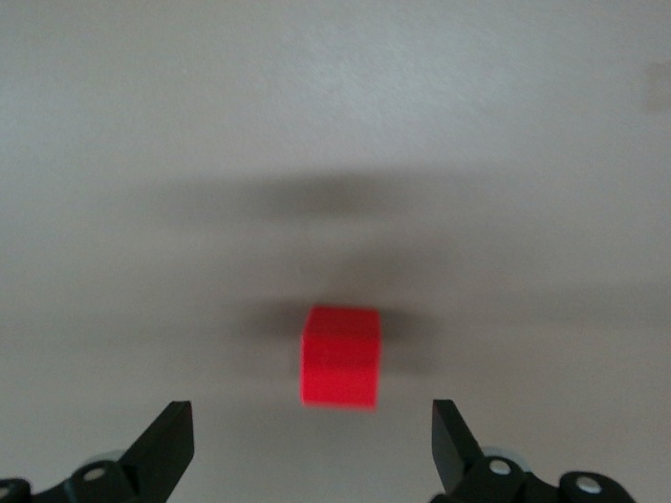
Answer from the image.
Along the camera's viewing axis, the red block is 251 mm out.
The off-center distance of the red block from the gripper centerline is 12 mm to the right.
